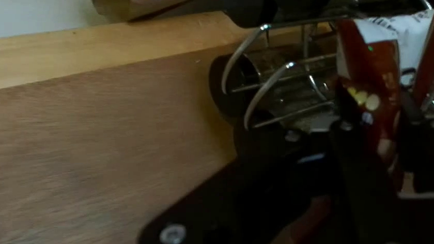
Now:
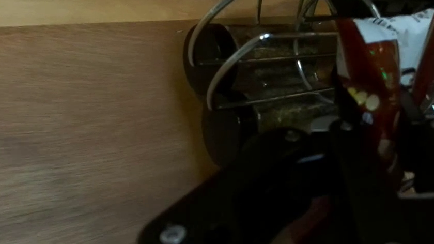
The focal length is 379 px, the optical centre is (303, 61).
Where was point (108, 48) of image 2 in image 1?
[139, 85]
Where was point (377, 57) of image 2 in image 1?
moved
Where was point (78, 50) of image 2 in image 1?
[115, 90]
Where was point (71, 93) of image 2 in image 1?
[116, 129]
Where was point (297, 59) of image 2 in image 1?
[309, 74]
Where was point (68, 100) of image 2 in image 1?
[115, 135]
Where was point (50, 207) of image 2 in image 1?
[116, 230]
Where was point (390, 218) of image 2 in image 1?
on the gripper
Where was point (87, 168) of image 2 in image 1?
[141, 193]
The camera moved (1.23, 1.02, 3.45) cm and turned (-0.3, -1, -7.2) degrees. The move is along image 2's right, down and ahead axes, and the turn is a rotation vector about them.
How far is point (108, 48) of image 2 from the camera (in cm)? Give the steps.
Same point in image 1: (139, 85)
Lens distortion: small
With the camera's turn undone = (139, 85) rotated by (0.3, 1, 7.2) degrees = (145, 63)
Shift in x = 145 - 108 = 37 px
Pixels from centre = 145 - 303 = -158 px
Depth = (focal length * move right - pixels from centre * move ahead) / shift = (379 * 1.23 - (-158) * 3.45) / 37 = (466.17 - (-545.1)) / 37 = 1011.27 / 37 = 27.3 cm
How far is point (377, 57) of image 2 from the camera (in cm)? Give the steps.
Same point in image 1: it moved, so can't triangulate
Depth ~ 14.0 cm
